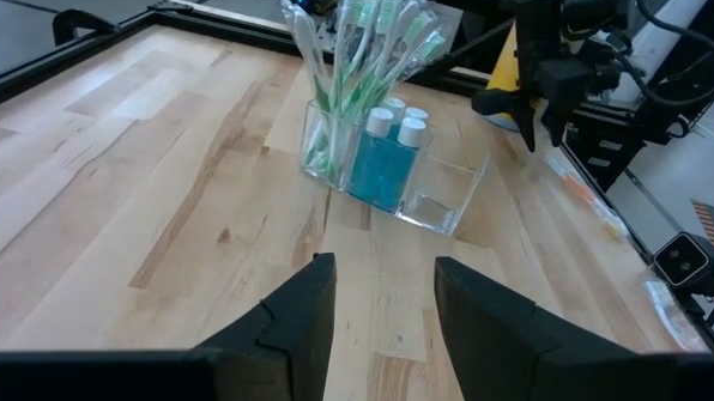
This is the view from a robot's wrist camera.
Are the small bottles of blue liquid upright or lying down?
upright
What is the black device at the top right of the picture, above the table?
another robot arm's gripper
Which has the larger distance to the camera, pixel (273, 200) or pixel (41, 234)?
pixel (273, 200)
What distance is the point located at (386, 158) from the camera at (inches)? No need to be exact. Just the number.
14
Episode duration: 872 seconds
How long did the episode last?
872 seconds
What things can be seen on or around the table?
wrapped toothbrushes, bottles of blue liquid, clear organizer, robot gripper, small camera, plastic packets
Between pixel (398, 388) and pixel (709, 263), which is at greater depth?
pixel (709, 263)
